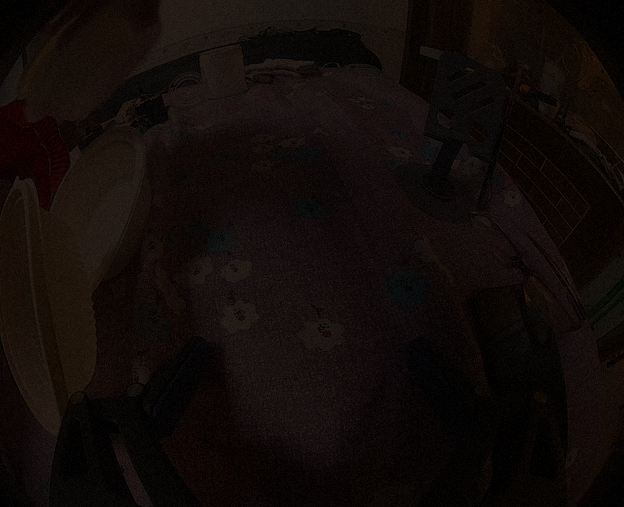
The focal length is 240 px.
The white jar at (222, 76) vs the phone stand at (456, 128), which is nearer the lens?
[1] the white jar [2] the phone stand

2

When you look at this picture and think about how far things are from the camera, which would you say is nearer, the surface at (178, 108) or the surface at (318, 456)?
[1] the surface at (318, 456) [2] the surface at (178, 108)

1

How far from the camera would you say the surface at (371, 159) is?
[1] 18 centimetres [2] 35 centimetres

1

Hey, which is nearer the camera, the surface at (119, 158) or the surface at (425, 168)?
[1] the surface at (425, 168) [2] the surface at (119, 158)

2

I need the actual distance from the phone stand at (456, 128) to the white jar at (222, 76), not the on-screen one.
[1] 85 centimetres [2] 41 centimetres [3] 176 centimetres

2

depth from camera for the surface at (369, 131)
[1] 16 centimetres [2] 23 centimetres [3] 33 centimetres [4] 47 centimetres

2

